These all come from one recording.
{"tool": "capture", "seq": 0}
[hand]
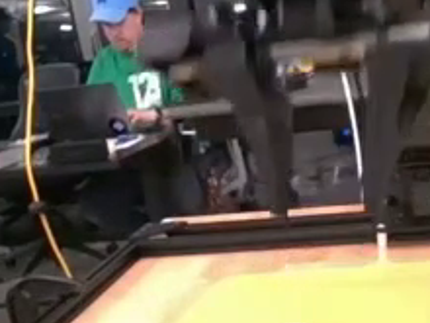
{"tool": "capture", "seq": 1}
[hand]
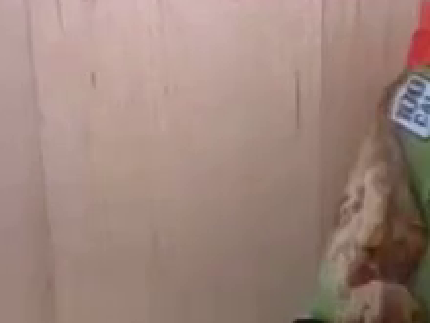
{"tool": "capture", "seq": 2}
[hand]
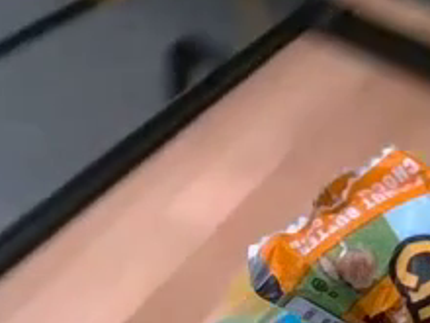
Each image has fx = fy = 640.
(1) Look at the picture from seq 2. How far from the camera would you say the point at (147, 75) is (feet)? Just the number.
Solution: 7
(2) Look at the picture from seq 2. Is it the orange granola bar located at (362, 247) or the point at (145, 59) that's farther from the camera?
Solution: point at (145, 59)
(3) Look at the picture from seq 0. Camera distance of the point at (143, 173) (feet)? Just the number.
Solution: 7
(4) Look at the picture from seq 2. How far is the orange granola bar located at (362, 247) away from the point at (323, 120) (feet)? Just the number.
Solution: 2
